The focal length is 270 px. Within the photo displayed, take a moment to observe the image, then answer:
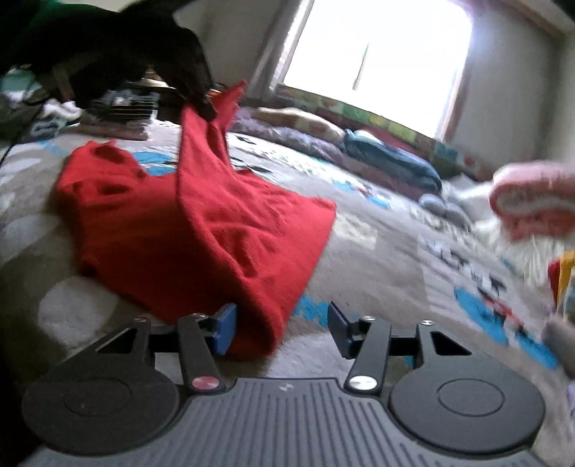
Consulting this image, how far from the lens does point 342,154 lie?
1.305 m

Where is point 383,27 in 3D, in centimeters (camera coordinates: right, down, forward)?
(74.5, -161.8, 143.0)

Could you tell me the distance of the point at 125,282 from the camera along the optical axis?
15.8 centimetres

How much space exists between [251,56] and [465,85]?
5.282ft

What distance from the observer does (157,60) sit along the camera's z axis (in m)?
0.173

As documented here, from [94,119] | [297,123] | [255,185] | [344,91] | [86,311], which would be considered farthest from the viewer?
[344,91]

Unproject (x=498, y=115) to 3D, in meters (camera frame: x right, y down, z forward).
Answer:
(1.502, -0.885, 1.265)

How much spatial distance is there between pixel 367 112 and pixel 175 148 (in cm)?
143.9

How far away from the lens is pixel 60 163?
0.956 feet

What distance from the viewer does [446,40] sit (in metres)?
1.294

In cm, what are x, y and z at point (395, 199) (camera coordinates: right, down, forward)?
(40.6, -15.4, 91.9)

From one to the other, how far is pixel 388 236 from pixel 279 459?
17.67 inches

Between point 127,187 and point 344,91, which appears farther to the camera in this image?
point 344,91

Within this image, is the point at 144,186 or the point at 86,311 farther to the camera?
the point at 144,186

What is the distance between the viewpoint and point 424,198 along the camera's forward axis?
103.6cm

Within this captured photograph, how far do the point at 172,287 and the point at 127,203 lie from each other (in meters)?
0.127

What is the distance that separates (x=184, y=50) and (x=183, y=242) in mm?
170

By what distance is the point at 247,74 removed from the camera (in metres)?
1.777

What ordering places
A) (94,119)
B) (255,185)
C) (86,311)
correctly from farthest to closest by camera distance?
(94,119) → (255,185) → (86,311)

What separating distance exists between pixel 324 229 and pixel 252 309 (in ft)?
0.676

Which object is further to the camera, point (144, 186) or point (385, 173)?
point (385, 173)

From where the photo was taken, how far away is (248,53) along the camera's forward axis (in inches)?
67.78

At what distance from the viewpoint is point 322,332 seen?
180 millimetres
